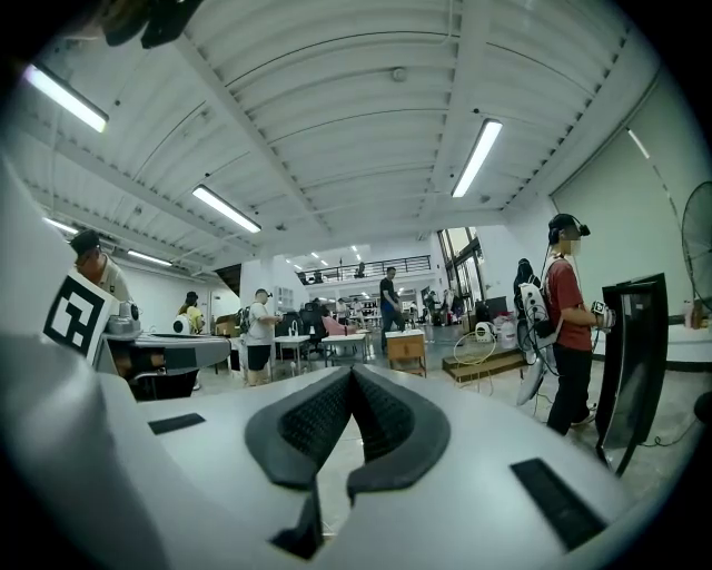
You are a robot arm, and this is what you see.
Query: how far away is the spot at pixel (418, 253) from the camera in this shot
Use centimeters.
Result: Roughly 489.4 centimeters.
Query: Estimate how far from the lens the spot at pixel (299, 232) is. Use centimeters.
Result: 324.8 centimeters.
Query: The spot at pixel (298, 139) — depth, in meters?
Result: Around 1.354 meters.
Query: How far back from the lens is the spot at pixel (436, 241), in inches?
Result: Somewhere near 183.3 inches.
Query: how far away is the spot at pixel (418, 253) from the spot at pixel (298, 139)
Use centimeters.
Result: 439.3 centimeters or so.
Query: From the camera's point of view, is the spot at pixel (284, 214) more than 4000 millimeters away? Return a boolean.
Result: false
